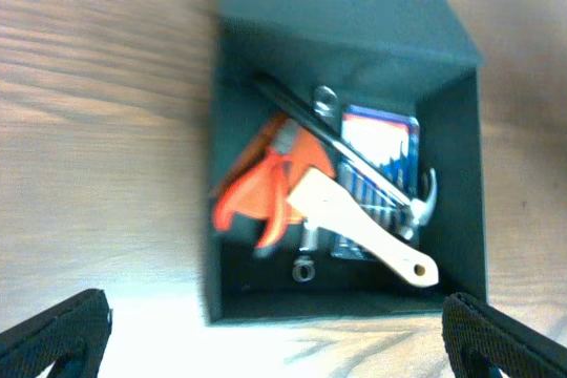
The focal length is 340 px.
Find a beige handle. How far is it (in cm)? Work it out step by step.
Position in the image: (320, 198)
Edges: (298, 182), (434, 284)
Apparent size = sqrt((434 - 298)^2 + (284 - 182)^2) = 170 px
Actual size: about 12.8 cm
Depth = focal length * actual size / apparent size = 340 * 12.8 / 170 = 25.6 cm
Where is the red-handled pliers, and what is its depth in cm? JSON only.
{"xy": [269, 168], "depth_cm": 26.1}
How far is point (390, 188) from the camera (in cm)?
29.0
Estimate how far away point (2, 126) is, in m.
0.244
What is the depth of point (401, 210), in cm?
29.0
